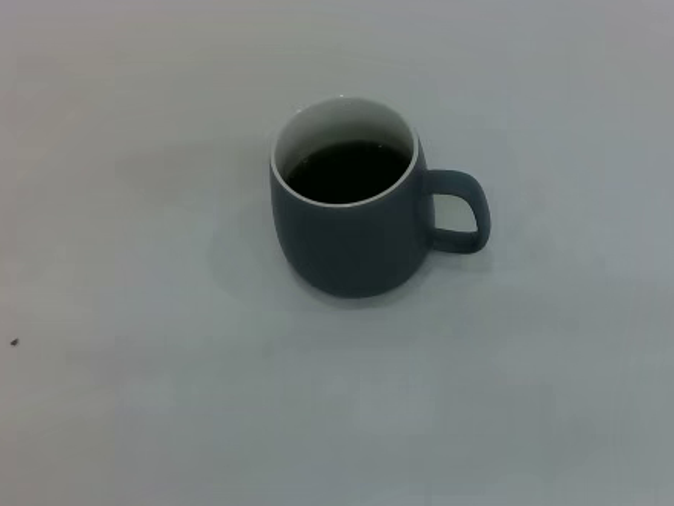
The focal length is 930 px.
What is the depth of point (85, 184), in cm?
60.6
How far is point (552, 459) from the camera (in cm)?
51.4
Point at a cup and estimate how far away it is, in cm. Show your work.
Pixel: (353, 249)
Edge pixels: (330, 101), (408, 277)
Apparent size = √((408 − 330)² + (277 − 101)²) = 193 px
Actual size ≈ 11.3 cm
Distance from the camera = focal length × actual size / apparent size = 930 × 11.3 / 193 = 54.5 cm
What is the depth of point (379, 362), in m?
0.543
